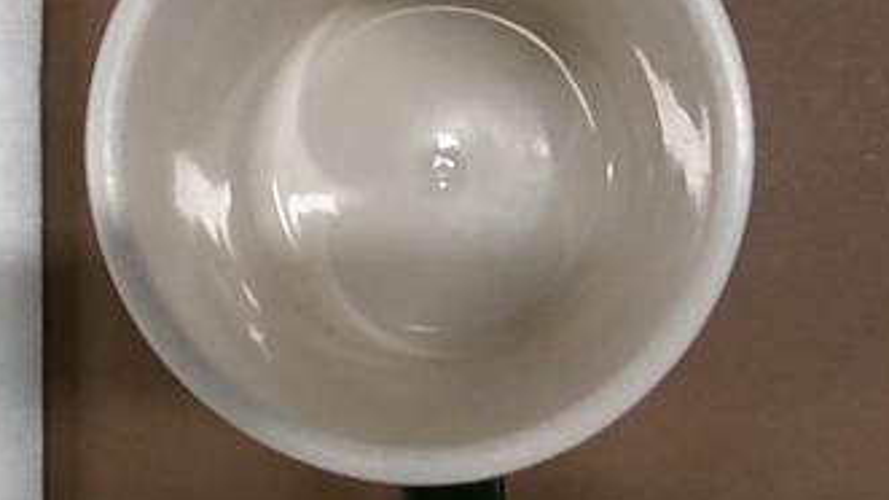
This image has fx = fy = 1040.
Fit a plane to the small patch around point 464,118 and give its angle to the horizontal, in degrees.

3

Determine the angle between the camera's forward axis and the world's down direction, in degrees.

3

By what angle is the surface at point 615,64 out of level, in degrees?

79

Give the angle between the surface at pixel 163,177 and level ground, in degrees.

90

